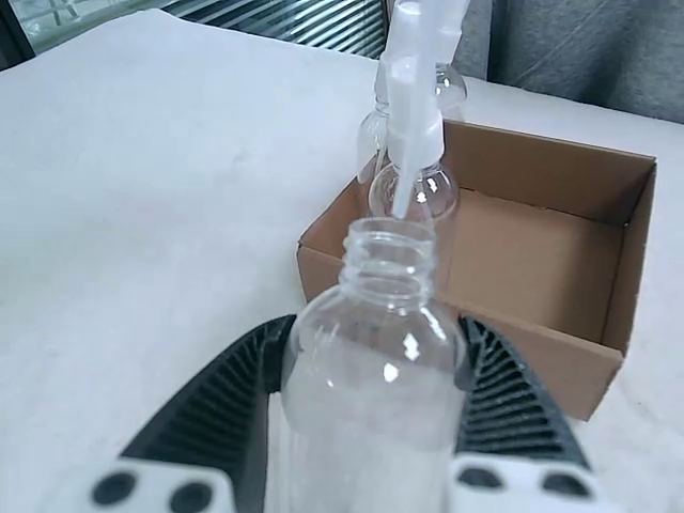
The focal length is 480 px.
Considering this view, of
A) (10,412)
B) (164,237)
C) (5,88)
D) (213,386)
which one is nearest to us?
(213,386)

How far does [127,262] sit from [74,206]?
99 millimetres

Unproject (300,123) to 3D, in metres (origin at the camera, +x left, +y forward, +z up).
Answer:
(0.051, 0.483, 0.134)

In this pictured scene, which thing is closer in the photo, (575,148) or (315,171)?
(575,148)

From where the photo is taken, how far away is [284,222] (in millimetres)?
372

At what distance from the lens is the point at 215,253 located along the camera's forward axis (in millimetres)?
351

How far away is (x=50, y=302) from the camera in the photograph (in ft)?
1.065

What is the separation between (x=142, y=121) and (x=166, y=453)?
497 mm

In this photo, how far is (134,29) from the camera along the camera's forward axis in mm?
725

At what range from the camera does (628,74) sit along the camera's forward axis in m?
0.425

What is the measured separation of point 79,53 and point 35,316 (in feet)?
1.661

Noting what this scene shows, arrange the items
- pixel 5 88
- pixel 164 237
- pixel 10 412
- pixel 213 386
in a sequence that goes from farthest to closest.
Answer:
pixel 5 88 > pixel 164 237 > pixel 10 412 > pixel 213 386

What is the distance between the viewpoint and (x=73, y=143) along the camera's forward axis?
0.483m

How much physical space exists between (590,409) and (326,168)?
0.927 ft

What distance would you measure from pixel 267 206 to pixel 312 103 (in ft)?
0.584

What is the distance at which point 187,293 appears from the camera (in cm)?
32.4

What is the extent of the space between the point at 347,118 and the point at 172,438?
0.436m

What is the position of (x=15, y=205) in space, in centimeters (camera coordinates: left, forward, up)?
(28.6, 41.0, 4.3)

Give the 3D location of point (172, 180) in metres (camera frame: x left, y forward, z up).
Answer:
(0.157, 0.423, 0.067)

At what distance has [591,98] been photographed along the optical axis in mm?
463

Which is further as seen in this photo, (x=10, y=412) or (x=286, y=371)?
(x=10, y=412)

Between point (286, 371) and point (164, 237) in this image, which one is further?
point (164, 237)

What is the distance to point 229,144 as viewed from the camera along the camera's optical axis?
46.2 cm
